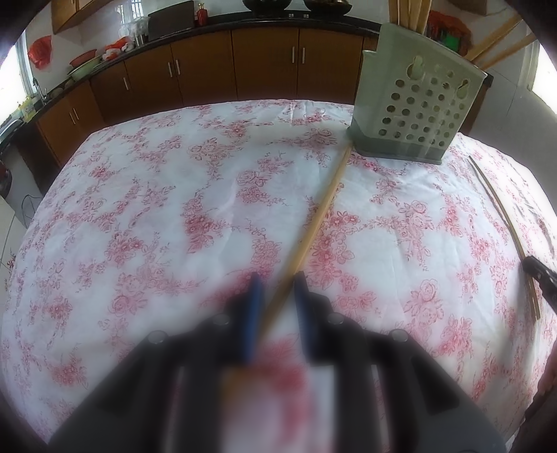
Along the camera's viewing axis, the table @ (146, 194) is 17.2 centimeters out.
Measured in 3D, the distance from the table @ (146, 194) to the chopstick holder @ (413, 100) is 26.6 centimeters.
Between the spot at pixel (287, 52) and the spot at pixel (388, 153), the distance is 115.8 centimeters.
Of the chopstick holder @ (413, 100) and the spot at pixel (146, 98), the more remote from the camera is the spot at pixel (146, 98).
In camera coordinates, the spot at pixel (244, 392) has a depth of 9.1 centimeters.
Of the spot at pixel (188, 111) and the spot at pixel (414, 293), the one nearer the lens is the spot at pixel (414, 293).
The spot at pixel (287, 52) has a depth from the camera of 91.4 centimeters.
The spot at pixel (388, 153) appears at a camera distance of 20.1 centimeters.
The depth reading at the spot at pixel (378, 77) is 13.6 centimeters.
